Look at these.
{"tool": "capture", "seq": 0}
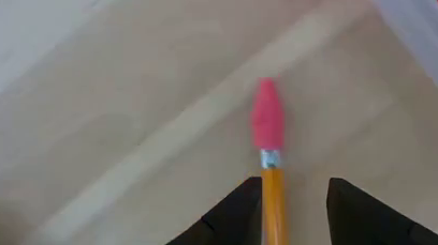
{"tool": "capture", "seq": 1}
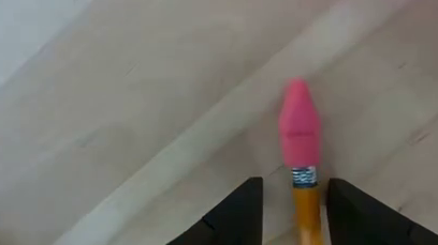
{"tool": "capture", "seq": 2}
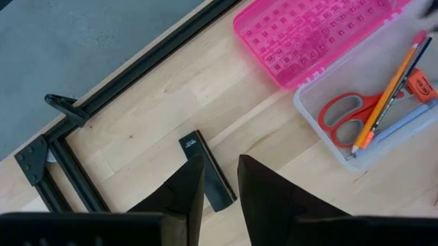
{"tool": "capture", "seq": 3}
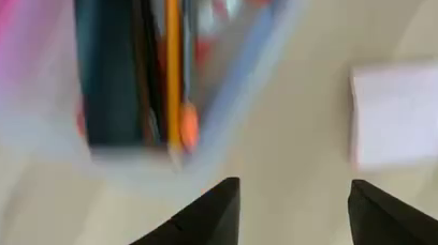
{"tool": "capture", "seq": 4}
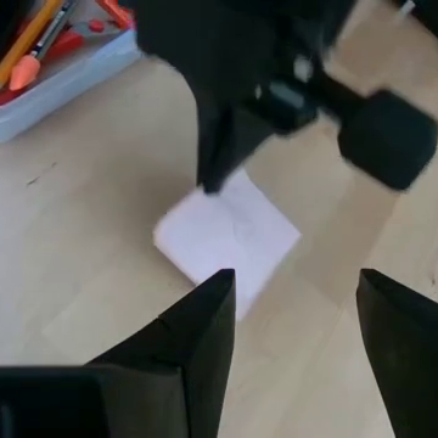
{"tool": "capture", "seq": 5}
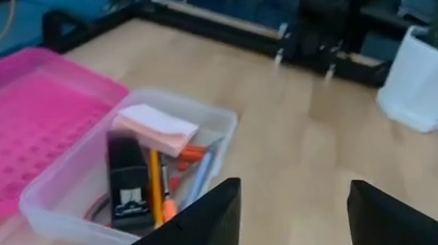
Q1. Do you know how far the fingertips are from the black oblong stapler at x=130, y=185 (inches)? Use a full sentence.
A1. The distance separating the black oblong stapler at x=130, y=185 from the fingertips is 8.8 in.

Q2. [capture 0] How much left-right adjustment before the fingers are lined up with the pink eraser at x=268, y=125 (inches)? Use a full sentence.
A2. The left-right offset of the pink eraser at x=268, y=125 with respect to the end effector is 0.3 in left.

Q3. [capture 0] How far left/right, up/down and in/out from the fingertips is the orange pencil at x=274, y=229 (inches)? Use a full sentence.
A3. Your fingertips get to the orange pencil at x=274, y=229 if you move the hand 0.3 in left, 0.8 in down and 0.4 in forward.

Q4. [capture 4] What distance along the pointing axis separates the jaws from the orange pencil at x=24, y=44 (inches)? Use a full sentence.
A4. Measured along the approach axis, the fingertips are short of the orange pencil at x=24, y=44 by 6.6 in.

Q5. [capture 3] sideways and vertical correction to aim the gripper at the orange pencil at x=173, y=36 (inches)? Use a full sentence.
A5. Getting the TCP in line with the orange pencil at x=173, y=36 takes 2.6 in left and 1.6 in up.

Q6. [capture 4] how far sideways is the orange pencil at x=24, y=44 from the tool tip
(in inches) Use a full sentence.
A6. For the fingers to line up with the orange pencil at x=24, y=44, the hand should shift 6.1 in left.

